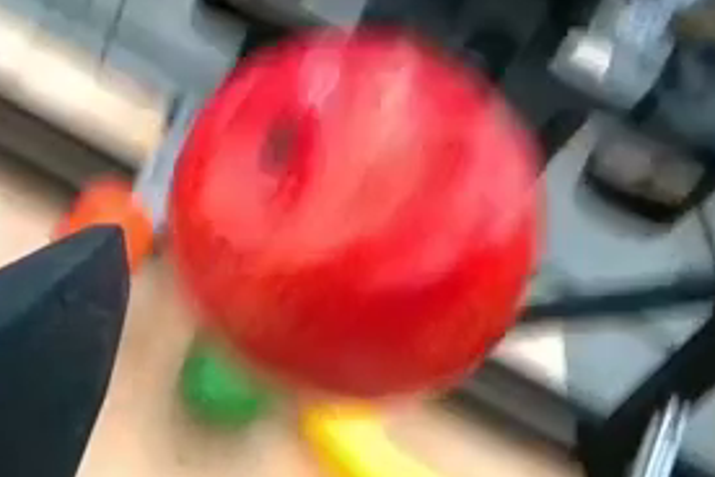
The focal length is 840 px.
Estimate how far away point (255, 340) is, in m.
0.163
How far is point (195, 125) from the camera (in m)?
0.177
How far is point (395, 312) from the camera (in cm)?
15.7
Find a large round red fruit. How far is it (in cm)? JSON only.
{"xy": [353, 213], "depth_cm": 15.5}
